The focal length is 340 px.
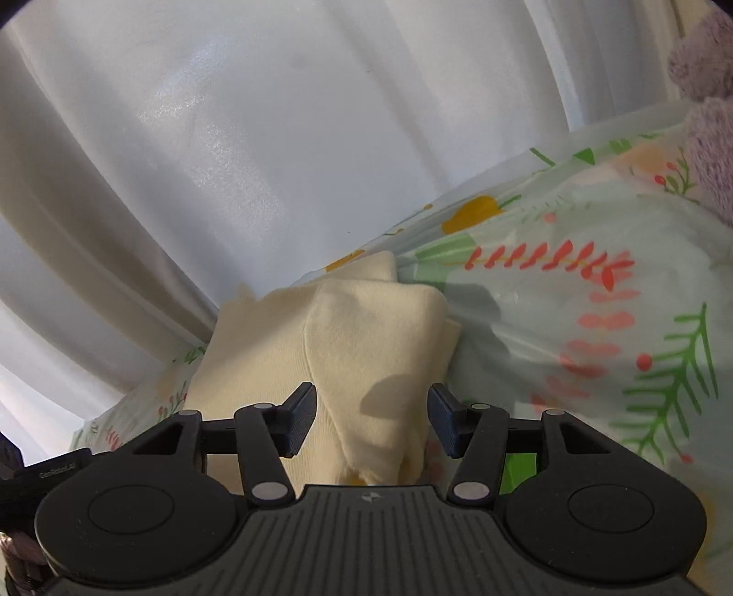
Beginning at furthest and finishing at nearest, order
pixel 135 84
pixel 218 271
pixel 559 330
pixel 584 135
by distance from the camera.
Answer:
pixel 218 271 → pixel 584 135 → pixel 135 84 → pixel 559 330

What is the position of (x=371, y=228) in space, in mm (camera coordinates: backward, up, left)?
(-420, 103, -1)

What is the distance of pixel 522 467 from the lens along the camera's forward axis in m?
0.142

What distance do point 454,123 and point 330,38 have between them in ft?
0.530

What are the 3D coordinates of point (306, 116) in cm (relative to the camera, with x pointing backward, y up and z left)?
(-30.9, 20.2, 6.6)

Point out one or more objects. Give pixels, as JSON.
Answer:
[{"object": "plush bear", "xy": [706, 92]}, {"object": "cream garment", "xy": [358, 330]}]

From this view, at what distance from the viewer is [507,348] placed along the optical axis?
0.685ft

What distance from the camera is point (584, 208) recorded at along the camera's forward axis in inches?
8.68

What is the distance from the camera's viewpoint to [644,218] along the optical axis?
0.183 metres

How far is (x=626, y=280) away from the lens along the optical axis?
0.173 metres

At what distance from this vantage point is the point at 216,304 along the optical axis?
452mm

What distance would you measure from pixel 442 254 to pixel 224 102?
0.271 meters

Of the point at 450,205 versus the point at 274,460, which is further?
the point at 450,205

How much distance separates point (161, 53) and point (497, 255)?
0.383 meters

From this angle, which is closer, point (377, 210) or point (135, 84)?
point (135, 84)

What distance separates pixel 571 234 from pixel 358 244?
27.3 centimetres

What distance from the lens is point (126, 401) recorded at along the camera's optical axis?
47.5 centimetres

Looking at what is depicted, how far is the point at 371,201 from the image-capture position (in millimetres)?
394
